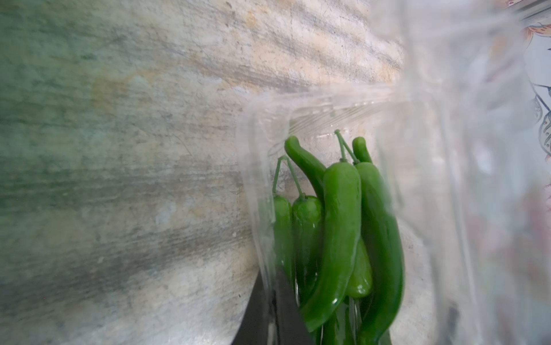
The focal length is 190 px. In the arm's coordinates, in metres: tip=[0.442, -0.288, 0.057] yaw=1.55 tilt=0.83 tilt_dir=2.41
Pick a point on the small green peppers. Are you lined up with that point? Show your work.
Small green peppers: pixel (339, 239)
Where the gripper would land, going straight down: (235, 254)
Gap right in the image ≈ 0.017 m
Gap up in the image ≈ 0.019 m
Image right, in the arm's axes = (cos(yaw), sin(yaw)) = (cos(1.55), sin(1.55)) = (0.021, 1.000)
Image up, in the arm's axes = (-sin(yaw), cos(yaw)) = (-1.000, 0.021)
Move = gap right × image right + gap up × image up = 0.017 × (0.021, 1.000) + 0.019 × (-1.000, 0.021) = (-0.019, 0.017) m
New position = tip + move = (0.442, -0.288) + (-0.019, 0.017) = (0.423, -0.271) m
Distance to move = √((-0.019)² + 0.017²) = 0.025 m
Lined up (within 0.02 m)? 0.025 ≥ 0.02, so no
